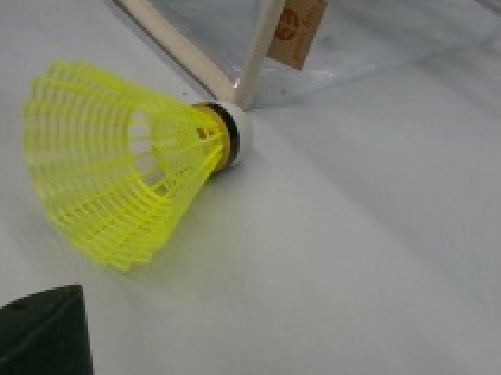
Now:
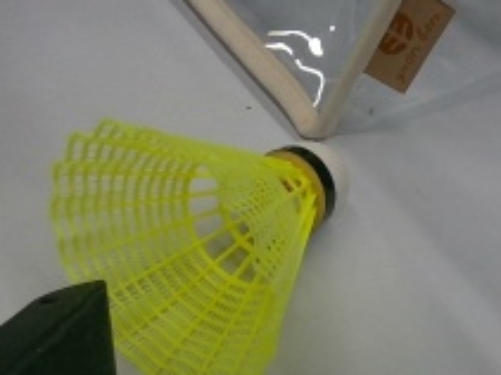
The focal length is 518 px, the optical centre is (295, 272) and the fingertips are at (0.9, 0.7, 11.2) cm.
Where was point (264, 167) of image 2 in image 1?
[185, 117]
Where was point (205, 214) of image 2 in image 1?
[142, 155]
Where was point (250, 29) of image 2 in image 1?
[183, 35]
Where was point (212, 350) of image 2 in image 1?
[145, 241]
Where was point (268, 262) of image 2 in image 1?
[186, 186]
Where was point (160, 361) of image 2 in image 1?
[107, 253]
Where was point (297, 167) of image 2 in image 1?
[213, 120]
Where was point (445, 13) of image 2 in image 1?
[319, 5]
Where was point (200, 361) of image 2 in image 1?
[136, 249]
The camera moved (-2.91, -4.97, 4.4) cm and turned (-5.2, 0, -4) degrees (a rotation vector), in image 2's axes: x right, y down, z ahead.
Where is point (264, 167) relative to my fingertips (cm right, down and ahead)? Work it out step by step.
In image 1: (185, 117)
Lens distortion: small
Without the rotation = (185, 117) rotated by (5.2, 0, 4) degrees = (195, 57)
Shift in y = 57 - 167 = -110 px
Pixels from centre = 57 - 272 = -215 px
Depth = (focal length * move down - pixels from centre * move ahead) / shift = (518 * (-4.97) - (-215) * 4.4) / (-110) = (-2574.46 - (-946)) / (-110) = -1628.46 / (-110) = 14.8 cm
Right of the camera = (x - centre x) * depth / focal length = (264 - 295) * 14.8 / 518 = -0.9 cm
Down from the camera = (y - centre y) * depth / focal length = (167 - 272) * 14.8 / 518 = -3.0 cm
From the fingertips = (right, down, depth) - fingertips = (-0.9, -3.0, 14.8) - (0.9, 0.7, 11.2) = (-1.8, -3.7, 3.6) cm
Between the fingers? no
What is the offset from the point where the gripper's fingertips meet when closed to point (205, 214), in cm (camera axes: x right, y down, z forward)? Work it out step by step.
In image 1: (142, 155)
Lens distortion: small
Without the rotation = (142, 155) rotated by (5.2, 0, 4) degrees = (148, 94)
Shift in y = 94 - 214 = -120 px
Pixels from centre = 94 - 272 = -178 px
Depth = (focal length * move down - pixels from centre * move ahead) / shift = (518 * (-4.97) - (-178) * 4.4) / (-120) = (-2574.46 - (-783.2)) / (-120) = -1791.26 / (-120) = 14.9 cm
Right of the camera = (x - centre x) * depth / focal length = (205 - 295) * 14.9 / 518 = -2.6 cm
Down from the camera = (y - centre y) * depth / focal length = (214 - 272) * 14.9 / 518 = -1.7 cm
From the fingertips = (right, down, depth) - fingertips = (-2.6, -1.7, 14.9) - (0.9, 0.7, 11.2) = (-3.5, -2.4, 3.7) cm
Between the fingers? no
